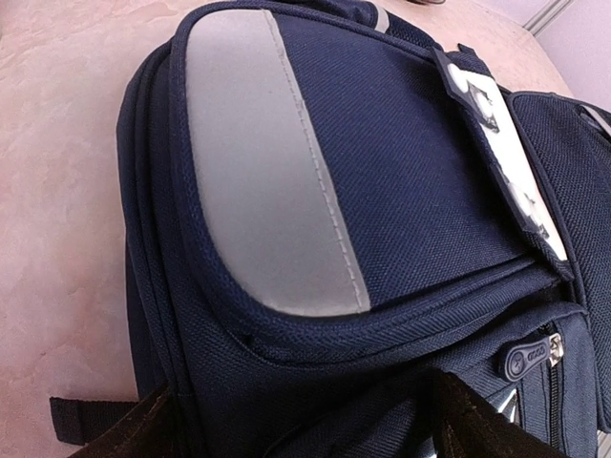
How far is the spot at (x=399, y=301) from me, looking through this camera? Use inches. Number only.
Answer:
3.2
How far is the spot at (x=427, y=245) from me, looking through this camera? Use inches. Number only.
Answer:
3.7
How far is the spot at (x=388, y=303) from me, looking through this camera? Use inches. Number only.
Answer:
3.1
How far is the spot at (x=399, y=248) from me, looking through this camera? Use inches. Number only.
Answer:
3.5
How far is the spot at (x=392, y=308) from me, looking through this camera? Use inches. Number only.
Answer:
3.1
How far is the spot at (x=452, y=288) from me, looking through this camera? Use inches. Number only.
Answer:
3.5
